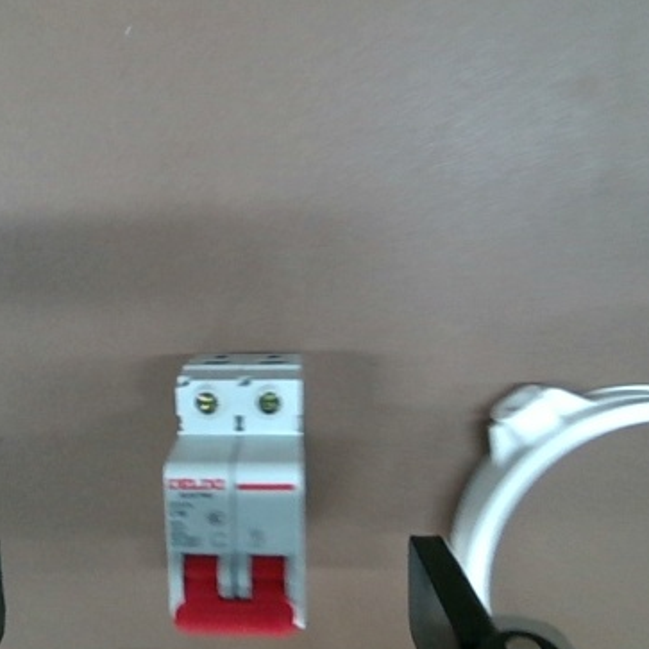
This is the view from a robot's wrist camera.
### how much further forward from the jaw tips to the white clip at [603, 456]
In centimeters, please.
6.7 cm

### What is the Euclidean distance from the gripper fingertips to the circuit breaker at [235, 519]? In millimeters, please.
16 mm

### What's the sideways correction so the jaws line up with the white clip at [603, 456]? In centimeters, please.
right 13.0 cm

